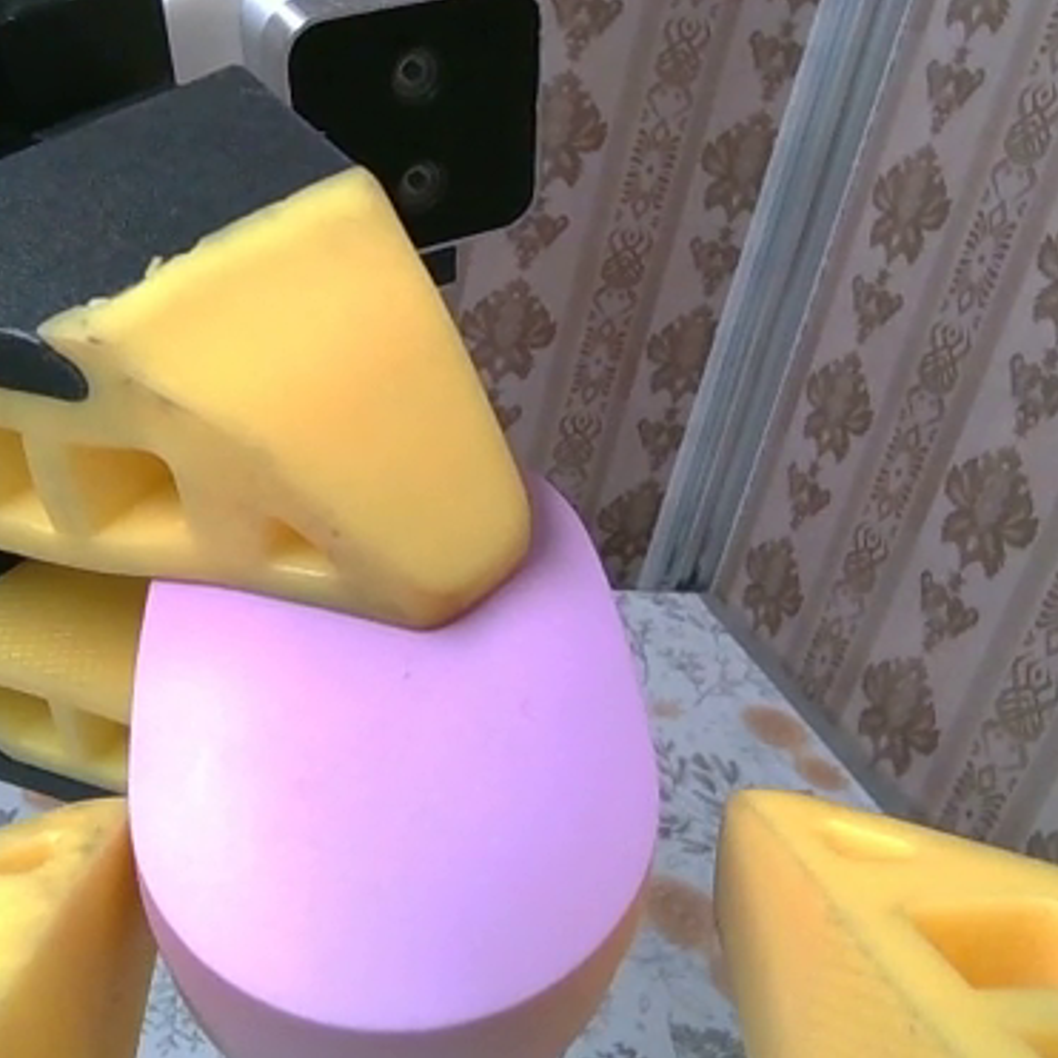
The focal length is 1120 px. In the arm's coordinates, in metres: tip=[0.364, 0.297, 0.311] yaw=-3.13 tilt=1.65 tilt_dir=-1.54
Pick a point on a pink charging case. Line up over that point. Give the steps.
Pink charging case: pixel (392, 851)
Going straight down, the gripper lands at: (441, 848)
Error right in the image ≈ -0.006 m
Error up in the image ≈ -0.014 m
Image right, in the arm's axes = (cos(yaw), sin(yaw)) = (cos(-3.13), sin(-3.13)) = (-1.000, -0.012)
Image up, in the arm's axes = (-sin(yaw), cos(yaw)) = (0.012, -1.000)
Move = error right * image right + error up * image up = -0.006 * (-1.000, -0.012) + (-0.014) * (0.012, -1.000) = (0.006, 0.014) m
New position = tip + move = (0.364, 0.297) + (0.006, 0.014) = (0.370, 0.311) m
Distance to move = sqrt(0.006^2 + 0.014^2) = 0.015 m
Lined up already (within 0.02 m)? 0.015 < 0.02, so yes
